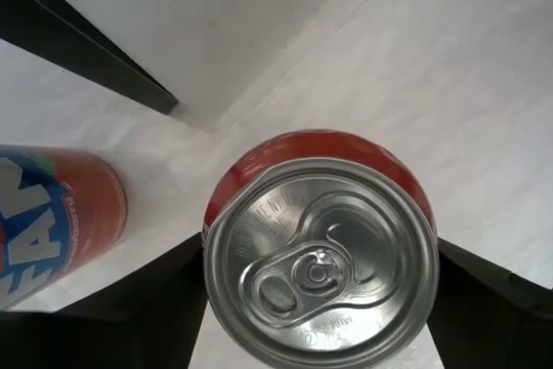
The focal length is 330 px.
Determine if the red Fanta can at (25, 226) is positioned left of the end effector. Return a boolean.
True
